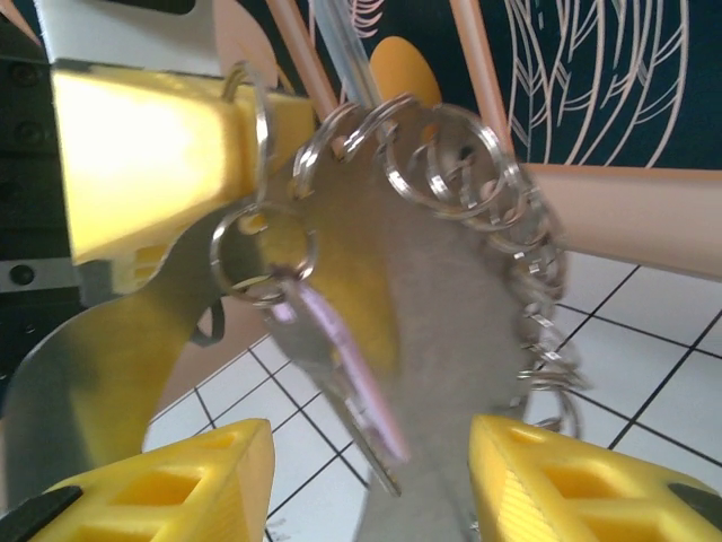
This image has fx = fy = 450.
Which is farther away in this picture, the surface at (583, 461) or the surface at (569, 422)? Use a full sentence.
Of the pair the surface at (583, 461) and the surface at (569, 422), the one farther out is the surface at (569, 422).

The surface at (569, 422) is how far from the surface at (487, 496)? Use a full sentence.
The distance from the surface at (487, 496) to the surface at (569, 422) is 371 millimeters.

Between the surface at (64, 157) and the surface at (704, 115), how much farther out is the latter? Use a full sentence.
Depth-wise, the surface at (704, 115) exceeds the surface at (64, 157) by 333 millimeters.

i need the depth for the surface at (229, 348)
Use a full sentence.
The surface at (229, 348) appears at a camera distance of 742 millimeters.

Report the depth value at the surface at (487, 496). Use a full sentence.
From the lens, the surface at (487, 496) is about 81 millimeters away.

